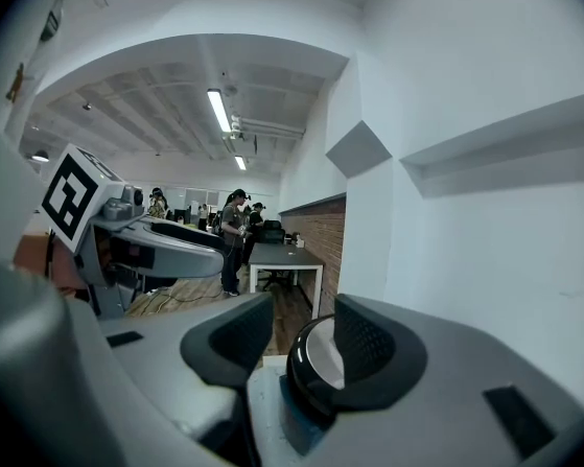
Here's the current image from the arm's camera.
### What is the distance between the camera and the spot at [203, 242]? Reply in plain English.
The spot at [203, 242] is at a depth of 19.8 centimeters.

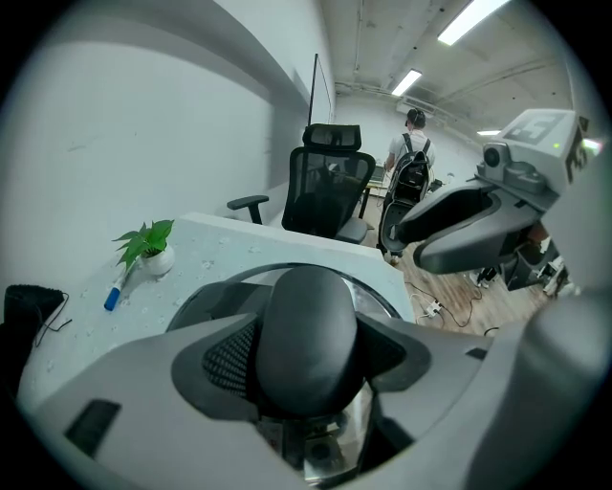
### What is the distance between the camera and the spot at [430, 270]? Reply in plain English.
The spot at [430, 270] is at a depth of 7.8 centimeters.

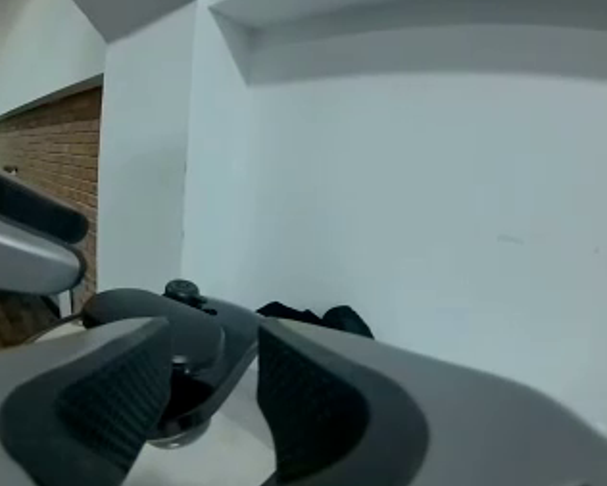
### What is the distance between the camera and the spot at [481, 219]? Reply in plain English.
The spot at [481, 219] is at a depth of 51.8 centimeters.

